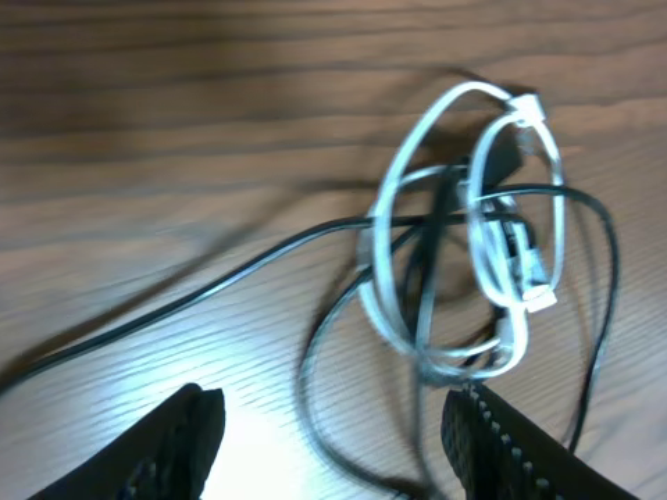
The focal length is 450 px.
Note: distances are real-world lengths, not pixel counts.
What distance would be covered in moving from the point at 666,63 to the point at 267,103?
0.239 metres

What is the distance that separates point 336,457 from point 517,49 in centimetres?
21.3

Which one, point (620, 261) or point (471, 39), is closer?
point (471, 39)

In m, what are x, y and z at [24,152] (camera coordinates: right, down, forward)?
(-0.100, -0.032, 0.146)

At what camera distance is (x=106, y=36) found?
14.9 centimetres

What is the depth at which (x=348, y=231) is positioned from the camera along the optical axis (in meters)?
0.195

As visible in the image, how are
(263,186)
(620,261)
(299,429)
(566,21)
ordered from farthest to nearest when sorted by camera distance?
(620,261) → (566,21) → (299,429) → (263,186)

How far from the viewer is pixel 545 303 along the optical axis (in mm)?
236

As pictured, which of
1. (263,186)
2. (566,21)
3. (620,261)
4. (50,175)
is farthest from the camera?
(620,261)

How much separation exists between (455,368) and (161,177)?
0.167 m

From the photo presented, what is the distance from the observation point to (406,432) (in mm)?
227

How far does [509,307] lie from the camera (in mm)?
221

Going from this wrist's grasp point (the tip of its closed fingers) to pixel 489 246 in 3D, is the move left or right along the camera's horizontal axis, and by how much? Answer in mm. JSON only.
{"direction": "right", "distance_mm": 74}

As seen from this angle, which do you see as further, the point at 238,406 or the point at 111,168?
the point at 238,406

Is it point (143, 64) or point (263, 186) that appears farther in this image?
point (263, 186)

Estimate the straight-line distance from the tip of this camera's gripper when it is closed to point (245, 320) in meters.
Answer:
0.096

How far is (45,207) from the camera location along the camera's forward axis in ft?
0.494

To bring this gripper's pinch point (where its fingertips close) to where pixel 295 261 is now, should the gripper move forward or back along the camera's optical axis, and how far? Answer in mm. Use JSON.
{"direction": "forward", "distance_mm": 93}

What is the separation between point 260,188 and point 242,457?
0.378 feet

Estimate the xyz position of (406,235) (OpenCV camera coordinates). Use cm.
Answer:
(3.3, -0.7, 20.6)

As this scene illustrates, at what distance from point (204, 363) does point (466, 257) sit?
131 millimetres

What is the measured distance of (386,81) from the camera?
0.625 ft

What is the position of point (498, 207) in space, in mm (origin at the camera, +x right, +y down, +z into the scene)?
(79, -20, 215)

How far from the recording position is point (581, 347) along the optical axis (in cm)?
26.8

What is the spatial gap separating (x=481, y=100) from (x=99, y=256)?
0.578ft

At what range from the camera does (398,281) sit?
0.209 metres

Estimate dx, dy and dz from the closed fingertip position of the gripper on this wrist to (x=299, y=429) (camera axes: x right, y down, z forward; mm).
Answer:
(-15, 47, 107)
